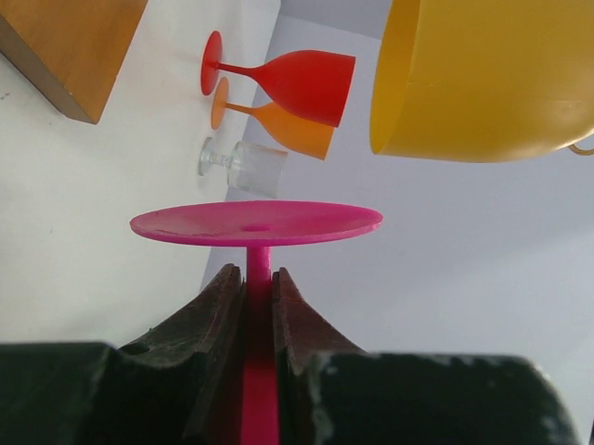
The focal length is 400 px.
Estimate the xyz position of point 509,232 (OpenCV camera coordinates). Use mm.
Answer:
(458, 21, 897)

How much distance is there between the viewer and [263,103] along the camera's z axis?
0.90 metres

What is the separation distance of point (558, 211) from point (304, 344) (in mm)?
1000

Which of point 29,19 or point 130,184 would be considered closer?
point 29,19

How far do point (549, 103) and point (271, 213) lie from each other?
0.12 m

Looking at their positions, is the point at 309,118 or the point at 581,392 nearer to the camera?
the point at 309,118

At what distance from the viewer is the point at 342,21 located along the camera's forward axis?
90.2cm

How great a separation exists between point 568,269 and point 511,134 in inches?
35.39

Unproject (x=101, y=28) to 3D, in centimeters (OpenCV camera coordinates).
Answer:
(-10.1, -10.0, 20.1)

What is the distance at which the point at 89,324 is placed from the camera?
32.3cm

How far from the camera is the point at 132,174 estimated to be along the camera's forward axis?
337 mm

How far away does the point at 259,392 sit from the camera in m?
0.11

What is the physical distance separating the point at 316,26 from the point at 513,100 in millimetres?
868

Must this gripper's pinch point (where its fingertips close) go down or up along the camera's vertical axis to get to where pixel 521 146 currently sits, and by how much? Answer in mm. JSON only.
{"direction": "up", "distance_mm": 50}

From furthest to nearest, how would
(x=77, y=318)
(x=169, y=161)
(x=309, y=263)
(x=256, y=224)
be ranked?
(x=309, y=263), (x=169, y=161), (x=77, y=318), (x=256, y=224)

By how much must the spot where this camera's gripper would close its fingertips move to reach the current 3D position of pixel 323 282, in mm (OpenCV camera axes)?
(69, 110, 717)

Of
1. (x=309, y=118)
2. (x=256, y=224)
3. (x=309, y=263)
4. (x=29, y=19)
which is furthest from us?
(x=309, y=263)

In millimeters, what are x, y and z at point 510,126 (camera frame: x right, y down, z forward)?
(85, -38, 165)

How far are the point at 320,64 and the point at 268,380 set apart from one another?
406 millimetres

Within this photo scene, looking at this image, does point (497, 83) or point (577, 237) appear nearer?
point (497, 83)

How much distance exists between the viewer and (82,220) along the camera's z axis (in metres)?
0.27

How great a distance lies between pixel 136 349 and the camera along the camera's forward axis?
72 millimetres

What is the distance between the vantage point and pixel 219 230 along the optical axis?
0.12 m

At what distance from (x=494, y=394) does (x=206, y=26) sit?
46.9 cm

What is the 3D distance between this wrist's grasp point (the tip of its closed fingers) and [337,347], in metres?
0.07

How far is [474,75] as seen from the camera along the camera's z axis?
15.1 cm

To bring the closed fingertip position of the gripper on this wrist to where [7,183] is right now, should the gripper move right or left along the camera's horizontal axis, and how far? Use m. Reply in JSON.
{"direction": "left", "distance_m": 0.129}
